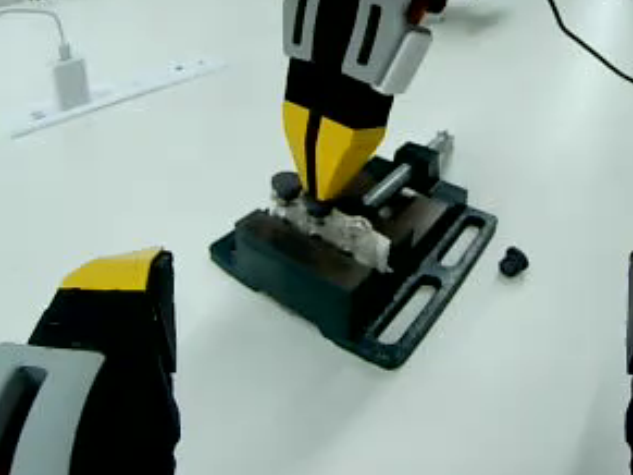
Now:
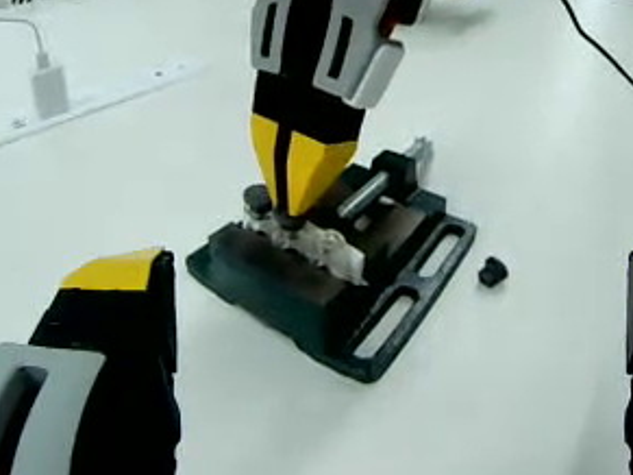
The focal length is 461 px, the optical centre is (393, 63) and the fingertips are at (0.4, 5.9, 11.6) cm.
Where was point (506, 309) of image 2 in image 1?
[524, 299]
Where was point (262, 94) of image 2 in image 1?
[293, 81]
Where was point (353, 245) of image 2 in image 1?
[379, 231]
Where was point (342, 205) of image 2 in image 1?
[367, 194]
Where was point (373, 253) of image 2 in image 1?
[397, 241]
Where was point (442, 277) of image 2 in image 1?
[464, 267]
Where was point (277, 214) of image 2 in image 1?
[305, 200]
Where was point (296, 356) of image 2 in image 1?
[320, 342]
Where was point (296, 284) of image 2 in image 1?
[322, 270]
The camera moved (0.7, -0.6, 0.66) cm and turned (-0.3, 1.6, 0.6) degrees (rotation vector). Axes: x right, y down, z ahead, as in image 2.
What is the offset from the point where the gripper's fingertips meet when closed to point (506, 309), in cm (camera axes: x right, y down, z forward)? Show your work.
Match in image 1: (524, 299)
Lens distortion: too large to triangulate
Depth by eye ≈ 24.4 cm
Right of the camera ≈ 6.8 cm
Down from the camera ≈ 14.8 cm
From the fingertips = (right, down, depth) − fingertips = (6.8, 14.8, 24.4) − (0.4, 5.9, 11.6) = (6.4, 8.9, 12.8) cm
Between the fingers? no
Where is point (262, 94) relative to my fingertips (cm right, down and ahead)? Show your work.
Match in image 1: (293, 81)
Lens distortion: too large to triangulate
Depth by eye ≈ 22.1 cm
Right of the camera ≈ -6.5 cm
Down from the camera ≈ 1.5 cm
From the fingertips = (right, down, depth) − fingertips = (-6.5, 1.5, 22.1) − (0.4, 5.9, 11.6) = (-6.9, -4.4, 10.5) cm
Between the fingers? no
